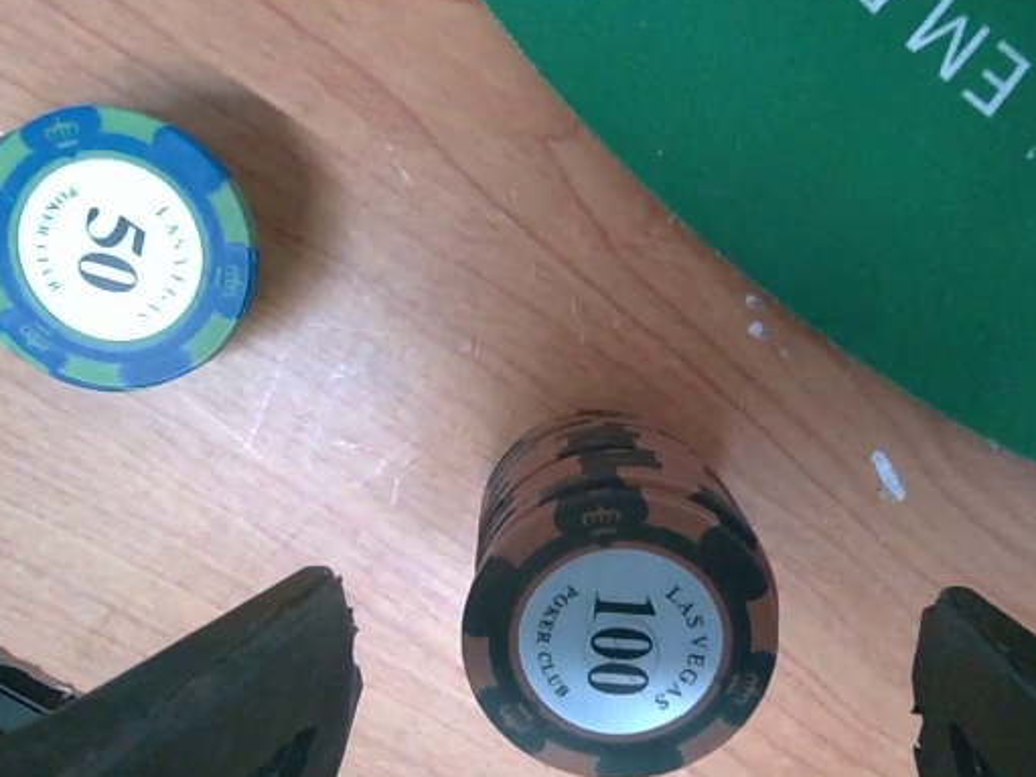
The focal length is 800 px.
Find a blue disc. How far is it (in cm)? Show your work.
Location: (120, 248)
Endpoints: (121, 110), (121, 390)
Size in the image = 390 - 110 = 280 px
Physical size ~ 4.0 cm
Distance = focal length * physical size / size in the image = 800 * 4.0 / 280 = 11.4 cm
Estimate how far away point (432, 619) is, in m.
0.142
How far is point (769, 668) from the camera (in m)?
0.101
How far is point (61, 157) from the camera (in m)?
0.109
